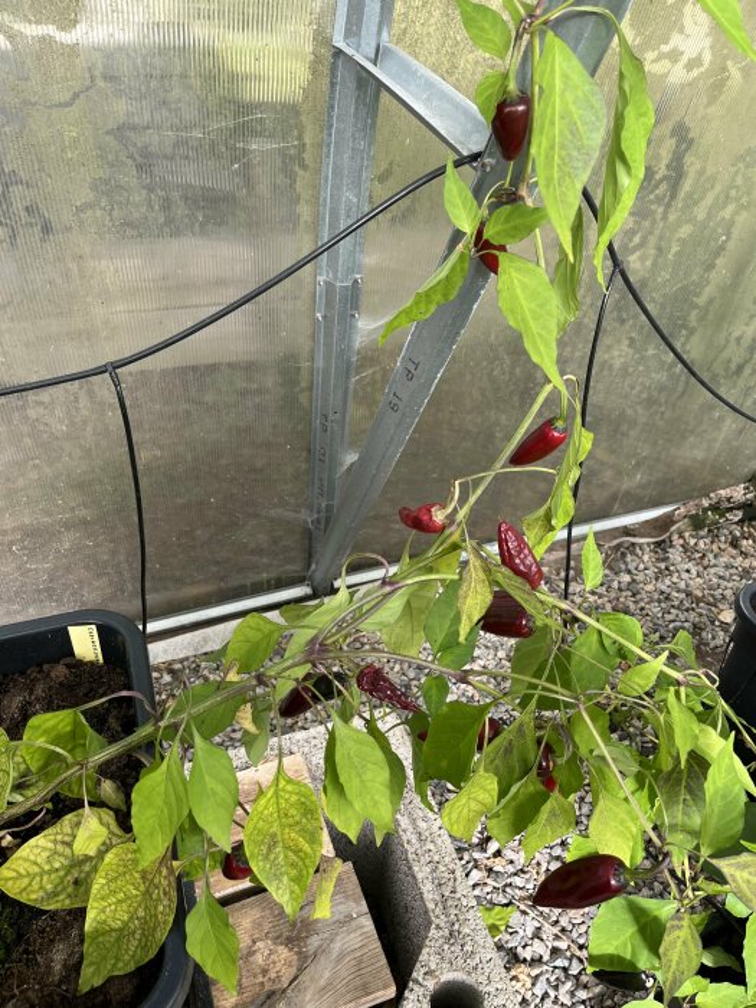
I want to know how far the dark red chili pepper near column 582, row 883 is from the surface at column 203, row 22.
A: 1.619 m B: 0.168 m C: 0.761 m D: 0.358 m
C
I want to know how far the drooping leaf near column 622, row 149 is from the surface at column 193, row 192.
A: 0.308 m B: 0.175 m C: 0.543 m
C
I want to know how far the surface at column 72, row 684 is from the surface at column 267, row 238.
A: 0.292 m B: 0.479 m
B
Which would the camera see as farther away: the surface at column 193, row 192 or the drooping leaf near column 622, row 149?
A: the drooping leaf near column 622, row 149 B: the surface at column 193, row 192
B
